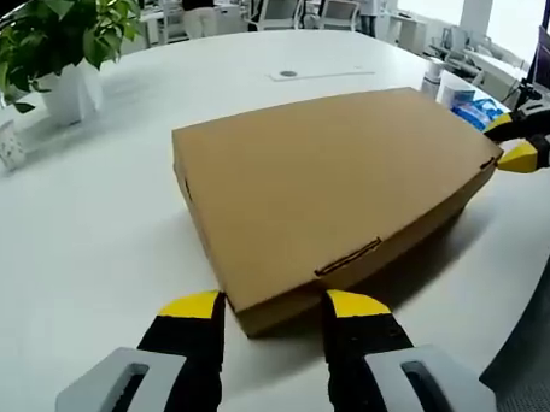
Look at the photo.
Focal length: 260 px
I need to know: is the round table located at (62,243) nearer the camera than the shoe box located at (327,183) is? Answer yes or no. no
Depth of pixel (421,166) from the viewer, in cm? Around 16.1 cm.
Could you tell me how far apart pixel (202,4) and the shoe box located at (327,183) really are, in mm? roughly 2889 mm
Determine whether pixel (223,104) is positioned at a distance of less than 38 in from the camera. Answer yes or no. yes
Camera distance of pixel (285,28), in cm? That's 225.6 cm.
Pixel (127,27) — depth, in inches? Its depth is about 14.2 in.
